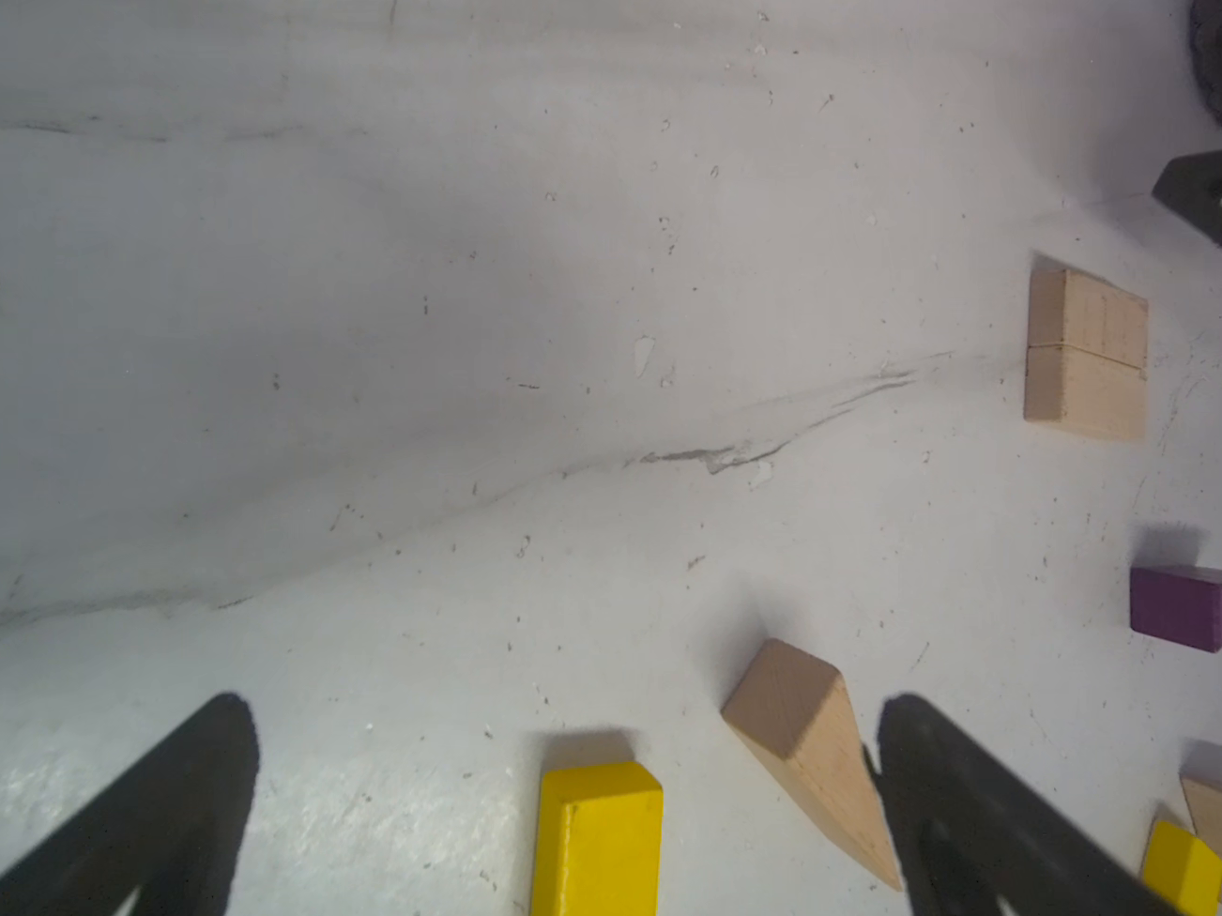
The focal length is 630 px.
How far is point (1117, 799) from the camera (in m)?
0.267
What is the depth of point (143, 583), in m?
0.132
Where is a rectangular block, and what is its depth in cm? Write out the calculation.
Pixel: (598, 856)
Edge pixels: (535, 850), (659, 858)
Size in pixels = sqrt((659 - 535)^2 + (858 - 850)^2) = 124 px
Actual size: about 3.2 cm
Distance = focal length * actual size / size in pixels = 630 * 3.2 / 124 = 16.3 cm
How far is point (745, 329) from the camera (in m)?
0.198
